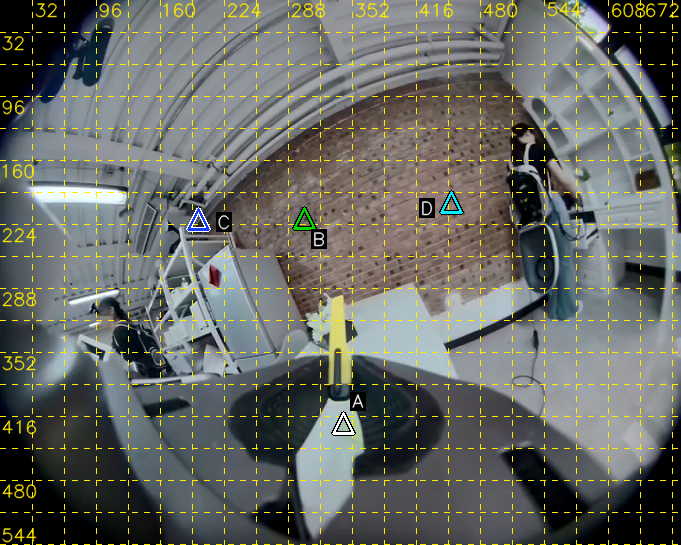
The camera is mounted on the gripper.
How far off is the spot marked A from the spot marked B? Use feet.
4.9 ft
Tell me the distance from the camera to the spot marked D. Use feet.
3.6 ft
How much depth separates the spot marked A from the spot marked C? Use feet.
4.7 ft
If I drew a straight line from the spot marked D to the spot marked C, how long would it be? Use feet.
9.5 ft
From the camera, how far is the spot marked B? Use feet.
4.8 ft
